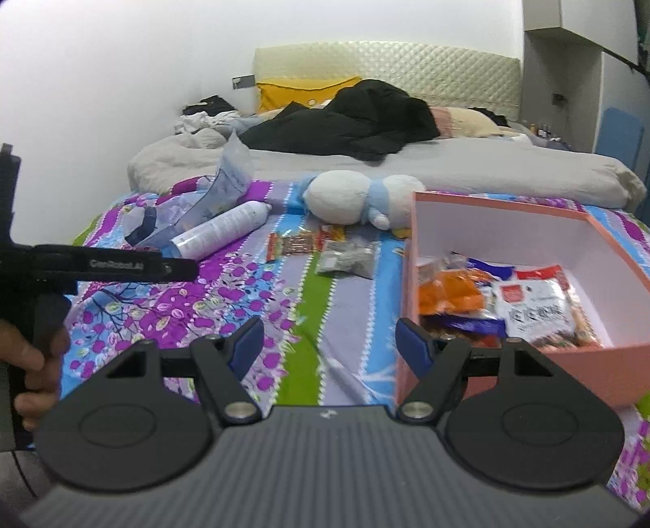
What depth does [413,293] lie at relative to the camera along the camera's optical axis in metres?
0.232

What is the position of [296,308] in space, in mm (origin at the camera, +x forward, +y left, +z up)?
(406, 46, -77)

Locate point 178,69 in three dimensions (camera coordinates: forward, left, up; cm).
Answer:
(153.3, 99.7, 119.8)

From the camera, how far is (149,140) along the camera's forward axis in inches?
55.92

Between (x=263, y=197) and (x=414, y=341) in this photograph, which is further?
(x=263, y=197)

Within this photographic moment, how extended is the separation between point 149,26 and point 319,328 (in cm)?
188.0

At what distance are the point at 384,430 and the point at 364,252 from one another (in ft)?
1.375

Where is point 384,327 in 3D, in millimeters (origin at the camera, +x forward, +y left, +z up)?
(364, -67, -95)

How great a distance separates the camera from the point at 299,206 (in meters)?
0.629

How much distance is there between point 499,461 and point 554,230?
0.510 m

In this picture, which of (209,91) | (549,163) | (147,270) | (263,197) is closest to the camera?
(147,270)

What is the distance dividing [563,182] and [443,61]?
4.443 ft

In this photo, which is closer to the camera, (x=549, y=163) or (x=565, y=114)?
(x=549, y=163)

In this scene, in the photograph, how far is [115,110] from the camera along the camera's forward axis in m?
1.095

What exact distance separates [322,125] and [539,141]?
1.004 m

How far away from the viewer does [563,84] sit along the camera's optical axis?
1.405 meters

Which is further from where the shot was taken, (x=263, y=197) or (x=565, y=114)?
(x=565, y=114)

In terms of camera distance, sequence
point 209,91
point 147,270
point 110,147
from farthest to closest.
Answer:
point 209,91, point 110,147, point 147,270

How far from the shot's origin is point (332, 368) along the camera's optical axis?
30.9 cm

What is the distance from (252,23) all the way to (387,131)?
154.6 cm

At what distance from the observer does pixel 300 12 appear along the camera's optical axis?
1530 mm

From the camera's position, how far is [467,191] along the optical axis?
0.628 m

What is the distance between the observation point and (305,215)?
24.70 inches
